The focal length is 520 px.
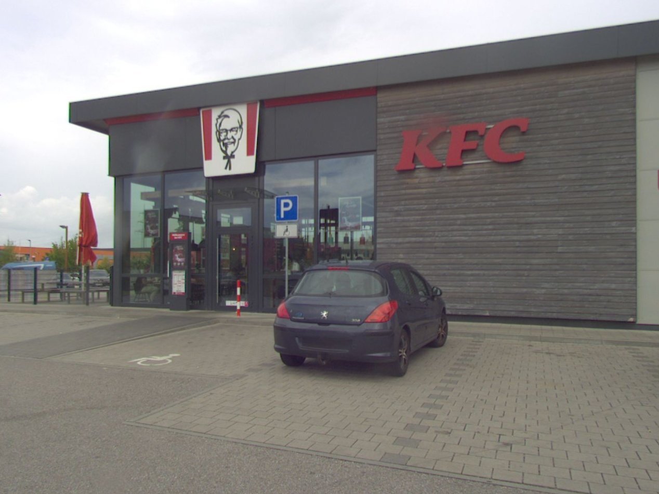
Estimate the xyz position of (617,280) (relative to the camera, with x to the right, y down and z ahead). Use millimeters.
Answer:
(5866, 674, 11087)

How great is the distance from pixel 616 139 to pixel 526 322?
411 centimetres

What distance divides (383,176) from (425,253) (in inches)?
82.0

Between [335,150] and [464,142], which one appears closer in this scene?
[464,142]

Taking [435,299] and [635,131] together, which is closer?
[435,299]

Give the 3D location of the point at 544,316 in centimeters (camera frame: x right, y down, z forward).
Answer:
(460, 147, 1150)

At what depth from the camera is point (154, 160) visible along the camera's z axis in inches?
613

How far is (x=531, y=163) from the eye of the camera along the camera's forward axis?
11.7m

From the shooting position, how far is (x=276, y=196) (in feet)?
41.1

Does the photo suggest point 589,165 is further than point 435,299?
Yes

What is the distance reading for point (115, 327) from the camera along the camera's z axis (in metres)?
11.4

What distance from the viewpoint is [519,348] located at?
30.1 ft

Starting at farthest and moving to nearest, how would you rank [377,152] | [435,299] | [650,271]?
[377,152] → [650,271] → [435,299]

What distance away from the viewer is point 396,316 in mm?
6369

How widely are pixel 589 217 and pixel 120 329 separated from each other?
1028 centimetres

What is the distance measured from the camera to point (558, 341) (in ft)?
32.5

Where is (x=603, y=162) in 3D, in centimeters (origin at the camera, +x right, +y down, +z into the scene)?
(567, -170, 1127)

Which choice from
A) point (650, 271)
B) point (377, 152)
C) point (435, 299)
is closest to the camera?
point (435, 299)

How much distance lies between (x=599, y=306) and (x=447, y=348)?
4.17m

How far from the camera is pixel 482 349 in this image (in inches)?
352

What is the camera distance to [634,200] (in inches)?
435

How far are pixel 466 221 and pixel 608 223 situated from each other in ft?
9.15

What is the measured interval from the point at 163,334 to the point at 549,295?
8.24 metres
